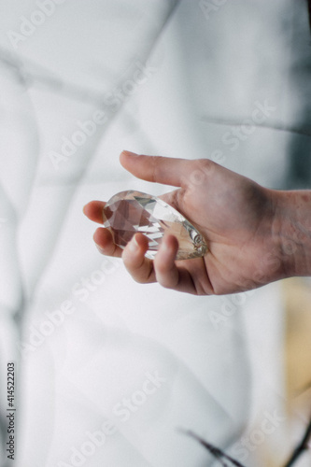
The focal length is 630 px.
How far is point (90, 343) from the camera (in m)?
0.594
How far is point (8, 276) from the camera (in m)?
0.581
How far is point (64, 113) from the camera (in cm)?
57.9
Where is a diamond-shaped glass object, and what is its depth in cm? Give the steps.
Location: (151, 223)
Edges: (106, 205), (206, 247)
Size in pixels = sqrt((206 - 106)^2 + (247 - 205)^2) = 108 px
Real size ≈ 8.3 cm
Depth = focal length * real size / size in pixels = 630 * 8.3 / 108 = 48.4 cm
